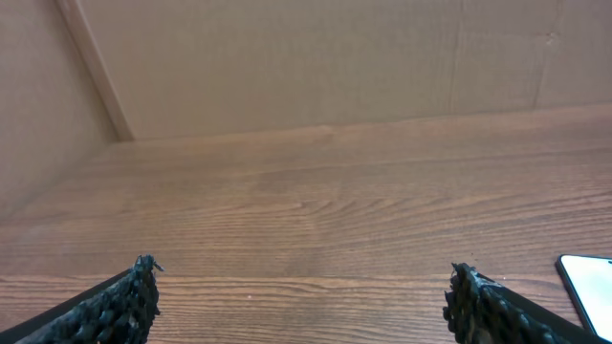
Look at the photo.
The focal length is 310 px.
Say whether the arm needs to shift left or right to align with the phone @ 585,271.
right
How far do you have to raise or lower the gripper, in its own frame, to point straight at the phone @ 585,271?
down: 4.7 inches
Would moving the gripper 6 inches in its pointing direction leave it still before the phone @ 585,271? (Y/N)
N
